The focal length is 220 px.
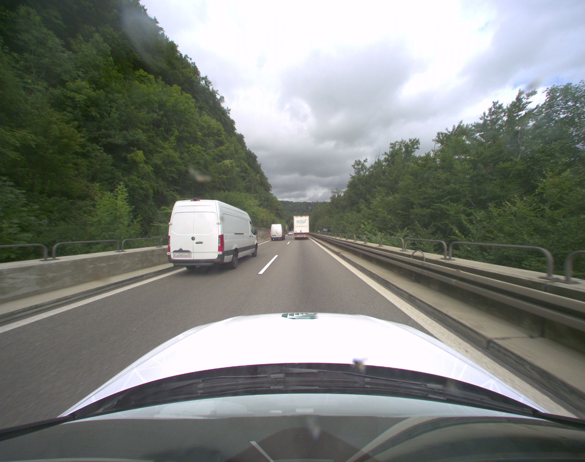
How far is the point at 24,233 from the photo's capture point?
830cm

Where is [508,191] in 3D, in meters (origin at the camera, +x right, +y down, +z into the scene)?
(13.96, -2.46, 14.41)

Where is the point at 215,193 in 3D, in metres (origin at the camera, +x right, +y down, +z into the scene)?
(-14.01, -6.10, 37.79)

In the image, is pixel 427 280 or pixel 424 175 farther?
pixel 424 175

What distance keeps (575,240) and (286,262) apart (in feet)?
35.0

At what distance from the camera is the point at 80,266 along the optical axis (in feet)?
18.9

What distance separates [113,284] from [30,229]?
7.06 meters

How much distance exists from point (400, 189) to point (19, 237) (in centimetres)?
2801

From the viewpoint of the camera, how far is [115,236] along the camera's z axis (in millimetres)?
10853

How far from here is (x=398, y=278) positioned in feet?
19.8

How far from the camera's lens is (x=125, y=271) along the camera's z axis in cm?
731

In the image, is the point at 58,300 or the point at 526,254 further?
the point at 526,254

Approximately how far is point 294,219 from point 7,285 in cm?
3148

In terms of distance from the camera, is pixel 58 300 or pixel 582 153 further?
pixel 582 153

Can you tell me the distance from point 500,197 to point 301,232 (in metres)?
24.3

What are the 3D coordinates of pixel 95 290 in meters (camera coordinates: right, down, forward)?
(-5.05, 1.52, 5.50)

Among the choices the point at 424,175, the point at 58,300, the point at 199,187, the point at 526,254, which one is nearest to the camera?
the point at 58,300

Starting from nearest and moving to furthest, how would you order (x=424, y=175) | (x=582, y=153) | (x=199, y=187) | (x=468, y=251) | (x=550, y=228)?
(x=550, y=228)
(x=468, y=251)
(x=582, y=153)
(x=424, y=175)
(x=199, y=187)

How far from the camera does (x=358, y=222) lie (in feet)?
105

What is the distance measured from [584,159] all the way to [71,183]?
3349cm

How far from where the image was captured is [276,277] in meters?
7.21

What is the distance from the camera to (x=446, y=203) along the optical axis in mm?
16975

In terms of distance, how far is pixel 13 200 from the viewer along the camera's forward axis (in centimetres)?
815
